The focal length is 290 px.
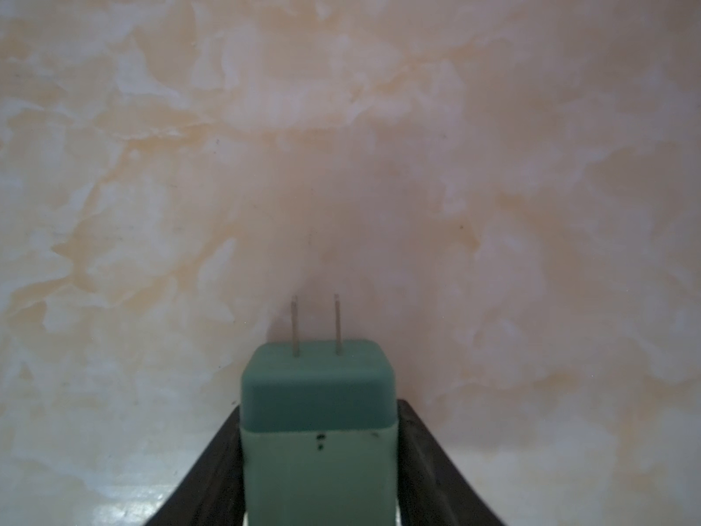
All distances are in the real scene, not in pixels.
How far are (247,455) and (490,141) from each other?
117mm

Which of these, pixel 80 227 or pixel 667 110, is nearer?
pixel 80 227

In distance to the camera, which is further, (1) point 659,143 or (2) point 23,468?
(1) point 659,143

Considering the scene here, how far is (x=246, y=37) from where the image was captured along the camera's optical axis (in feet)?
0.313

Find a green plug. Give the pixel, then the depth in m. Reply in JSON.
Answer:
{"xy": [316, 400], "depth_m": 0.074}

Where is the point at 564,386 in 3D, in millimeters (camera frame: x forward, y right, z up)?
(112, 73, -39)

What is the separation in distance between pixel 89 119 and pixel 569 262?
17.2 centimetres

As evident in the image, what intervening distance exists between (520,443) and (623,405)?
0.037 meters

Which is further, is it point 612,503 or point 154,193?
point 612,503

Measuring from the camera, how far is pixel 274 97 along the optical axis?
0.319 feet

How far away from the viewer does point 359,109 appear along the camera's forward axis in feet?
0.330

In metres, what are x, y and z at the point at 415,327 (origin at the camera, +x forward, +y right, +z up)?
(0.105, 0.022, -0.020)

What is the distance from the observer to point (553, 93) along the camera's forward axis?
0.108 meters

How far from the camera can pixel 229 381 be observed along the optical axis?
0.099 m

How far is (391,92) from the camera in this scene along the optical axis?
10.2cm

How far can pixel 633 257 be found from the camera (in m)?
0.113

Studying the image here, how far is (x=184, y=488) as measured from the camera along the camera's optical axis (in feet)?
0.202

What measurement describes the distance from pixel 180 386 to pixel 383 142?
0.105m
